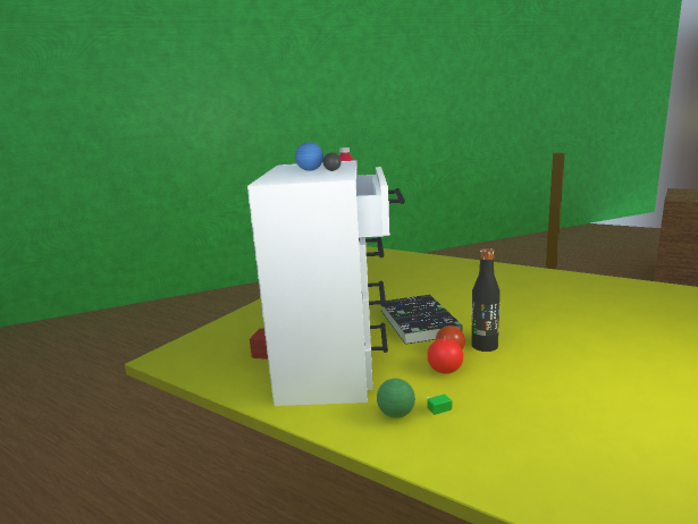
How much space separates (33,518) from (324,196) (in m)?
1.640

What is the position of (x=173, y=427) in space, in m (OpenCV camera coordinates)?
(-0.756, 0.709, 2.098)

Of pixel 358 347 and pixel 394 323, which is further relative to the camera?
pixel 394 323

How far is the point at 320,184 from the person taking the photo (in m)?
0.822

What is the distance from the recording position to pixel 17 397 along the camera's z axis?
240.1 cm

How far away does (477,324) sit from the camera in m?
1.103

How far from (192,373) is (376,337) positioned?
1.441 ft

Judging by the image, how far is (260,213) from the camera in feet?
2.754

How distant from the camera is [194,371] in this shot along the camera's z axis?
1102 mm

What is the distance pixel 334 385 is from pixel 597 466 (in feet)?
1.497

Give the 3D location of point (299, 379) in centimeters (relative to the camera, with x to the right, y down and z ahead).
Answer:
(-9.6, 22.5, 93.6)

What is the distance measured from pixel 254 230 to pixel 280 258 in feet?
0.216

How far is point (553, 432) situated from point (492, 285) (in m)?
0.340

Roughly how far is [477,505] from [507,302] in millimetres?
766

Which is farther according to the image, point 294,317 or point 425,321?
point 425,321

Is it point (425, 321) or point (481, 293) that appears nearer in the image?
point (481, 293)

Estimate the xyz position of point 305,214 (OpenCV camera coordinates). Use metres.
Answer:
(-0.074, -0.081, 0.838)

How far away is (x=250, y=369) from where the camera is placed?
43.22 inches

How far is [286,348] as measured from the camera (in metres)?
0.917

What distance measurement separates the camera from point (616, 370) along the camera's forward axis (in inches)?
39.61

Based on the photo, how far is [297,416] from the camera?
917 mm

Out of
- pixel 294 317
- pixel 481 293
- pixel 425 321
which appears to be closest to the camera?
pixel 294 317

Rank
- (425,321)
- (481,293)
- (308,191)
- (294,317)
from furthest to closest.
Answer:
(425,321), (481,293), (294,317), (308,191)
